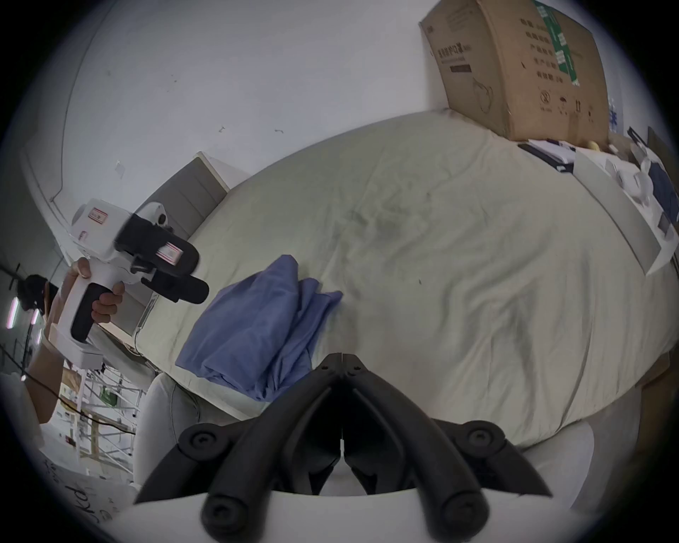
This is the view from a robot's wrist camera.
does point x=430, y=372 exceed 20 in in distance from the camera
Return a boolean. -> False
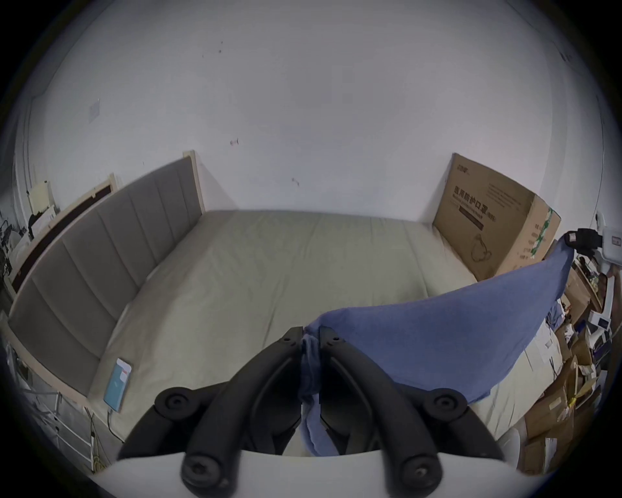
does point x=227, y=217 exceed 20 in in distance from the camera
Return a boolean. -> True
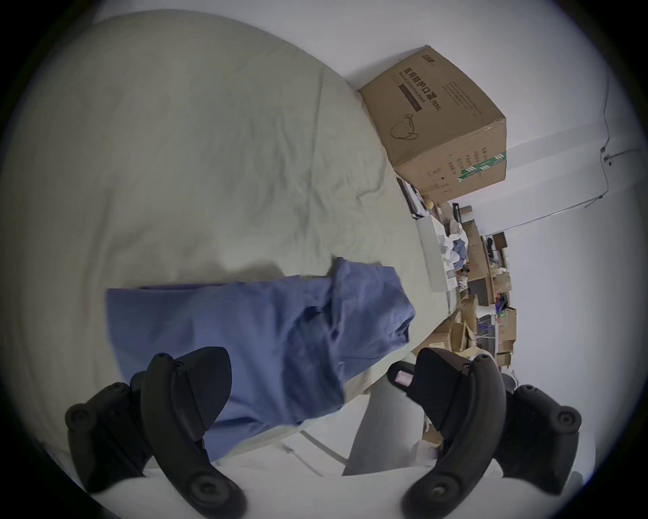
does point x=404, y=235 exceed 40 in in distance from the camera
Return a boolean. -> False
